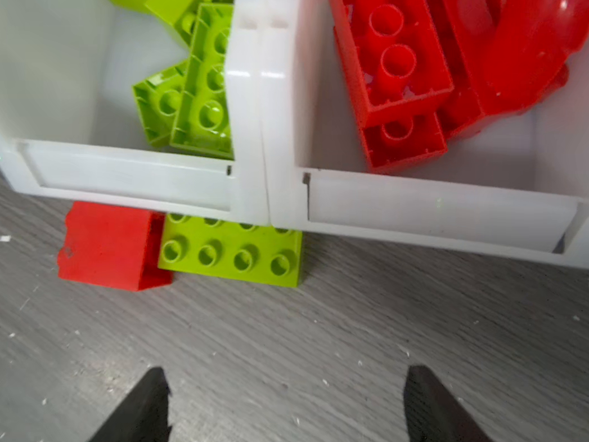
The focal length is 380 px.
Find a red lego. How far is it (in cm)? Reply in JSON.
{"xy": [108, 254], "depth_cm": 16.0}
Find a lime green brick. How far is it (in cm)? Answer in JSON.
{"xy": [206, 246], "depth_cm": 16.2}
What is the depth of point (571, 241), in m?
0.128
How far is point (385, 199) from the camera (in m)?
0.136
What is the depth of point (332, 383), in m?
0.167
